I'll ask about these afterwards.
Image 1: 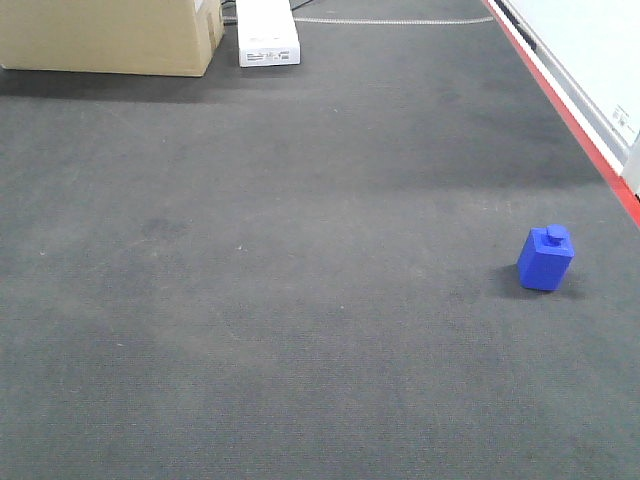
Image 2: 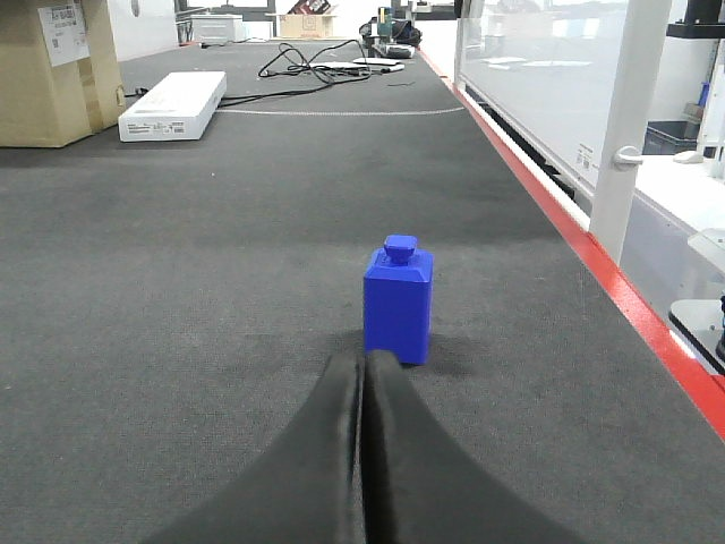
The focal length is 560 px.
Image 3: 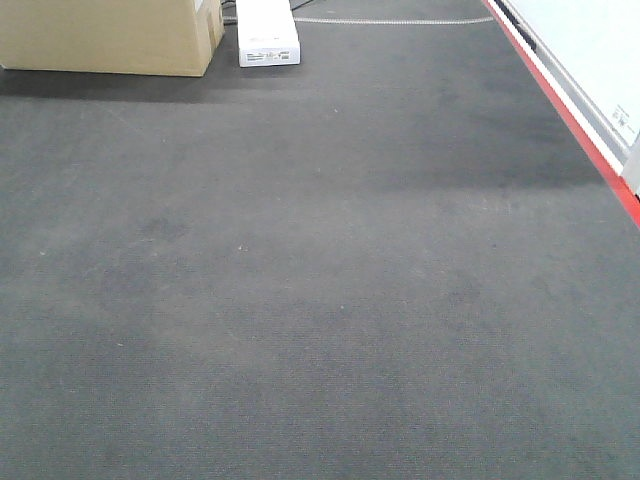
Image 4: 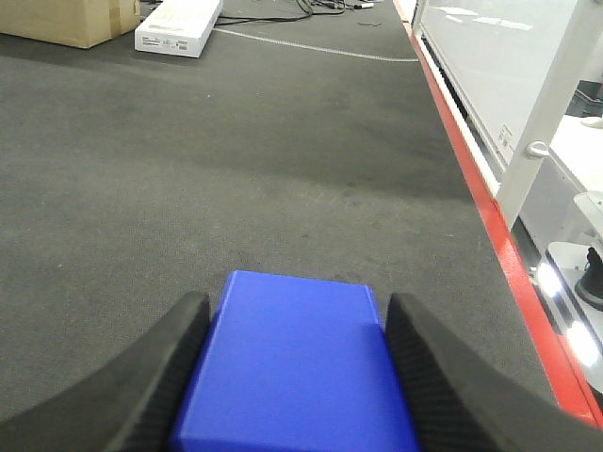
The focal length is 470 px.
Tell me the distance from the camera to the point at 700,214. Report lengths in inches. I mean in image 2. 57.3 in
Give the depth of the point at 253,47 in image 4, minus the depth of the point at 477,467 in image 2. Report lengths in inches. 44.2 in
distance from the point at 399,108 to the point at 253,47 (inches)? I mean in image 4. 17.9 in
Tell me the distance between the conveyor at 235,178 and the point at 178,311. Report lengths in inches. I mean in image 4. 21.3 in
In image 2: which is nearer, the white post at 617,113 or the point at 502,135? The white post at 617,113
